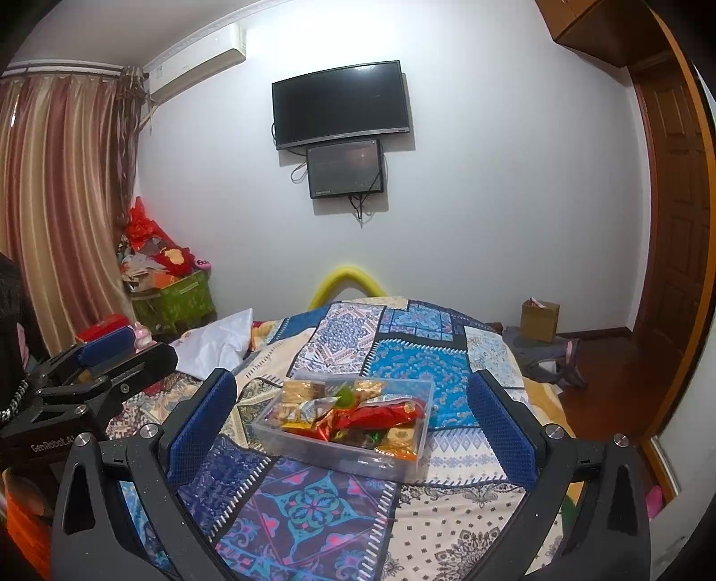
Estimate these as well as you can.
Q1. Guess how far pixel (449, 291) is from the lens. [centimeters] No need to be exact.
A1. Depth: 152 cm.

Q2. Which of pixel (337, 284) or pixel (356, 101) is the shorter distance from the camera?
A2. The nearer one is pixel (356, 101).

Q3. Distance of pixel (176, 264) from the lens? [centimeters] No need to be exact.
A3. Somewhere near 153 cm.

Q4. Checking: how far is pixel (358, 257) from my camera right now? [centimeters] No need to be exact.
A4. It's 155 cm away.

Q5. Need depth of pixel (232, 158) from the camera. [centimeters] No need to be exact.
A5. 148 cm from the camera.

